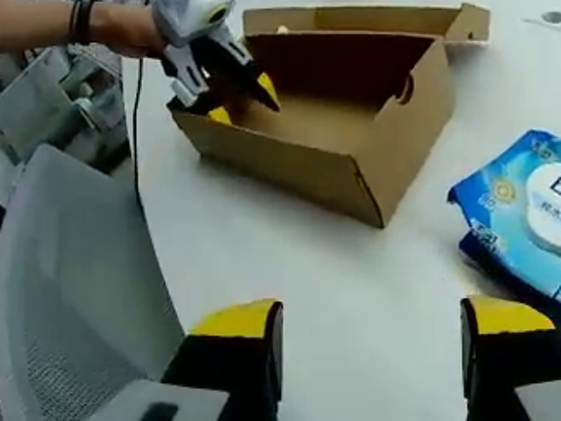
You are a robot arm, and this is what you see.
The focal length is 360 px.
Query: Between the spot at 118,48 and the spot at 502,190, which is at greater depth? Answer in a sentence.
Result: Looking at the spot at 118,48 and the spot at 502,190, the one further back is the spot at 118,48.
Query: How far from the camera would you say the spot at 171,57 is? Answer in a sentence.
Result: The distance from the camera to the spot at 171,57 is 13.5 in.
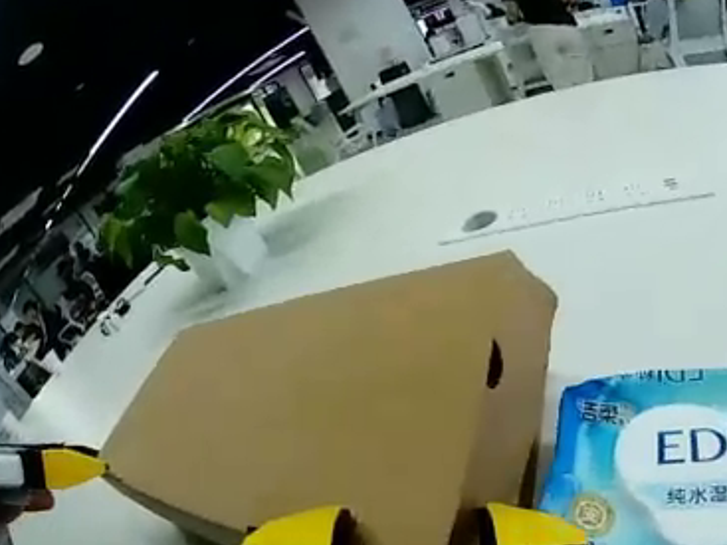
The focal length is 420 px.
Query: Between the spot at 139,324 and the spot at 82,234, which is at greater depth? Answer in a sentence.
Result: Looking at the spot at 139,324 and the spot at 82,234, the one further back is the spot at 82,234.
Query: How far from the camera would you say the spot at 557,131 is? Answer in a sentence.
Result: The distance from the camera to the spot at 557,131 is 22.3 in.
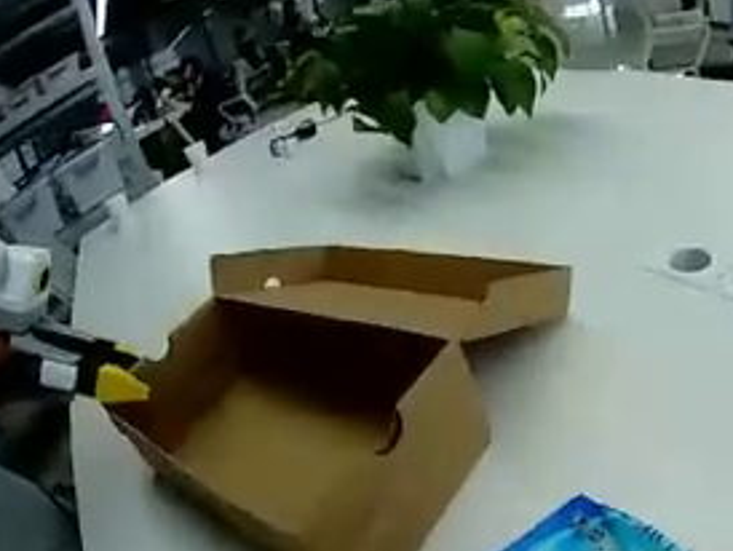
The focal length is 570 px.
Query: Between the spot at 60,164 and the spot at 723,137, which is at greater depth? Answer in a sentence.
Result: Looking at the spot at 60,164 and the spot at 723,137, the one further back is the spot at 60,164.
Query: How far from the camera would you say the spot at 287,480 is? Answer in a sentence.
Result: The distance from the camera to the spot at 287,480 is 16.0 in.
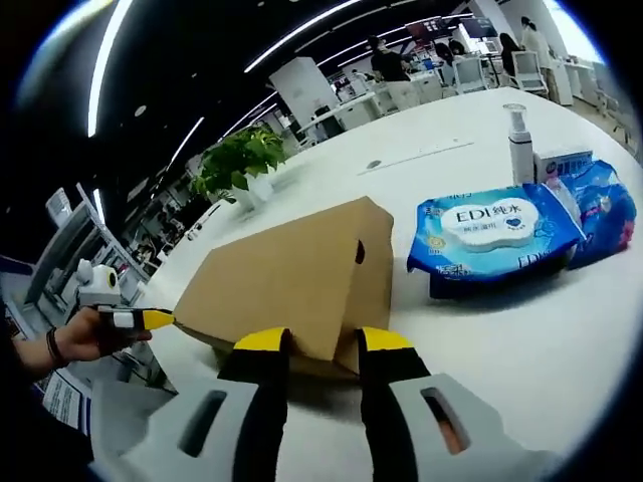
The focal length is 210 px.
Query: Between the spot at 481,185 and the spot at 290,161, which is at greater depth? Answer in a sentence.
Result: Looking at the spot at 481,185 and the spot at 290,161, the one further back is the spot at 290,161.
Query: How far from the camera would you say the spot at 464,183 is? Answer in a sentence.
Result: The distance from the camera to the spot at 464,183 is 10.5 in.
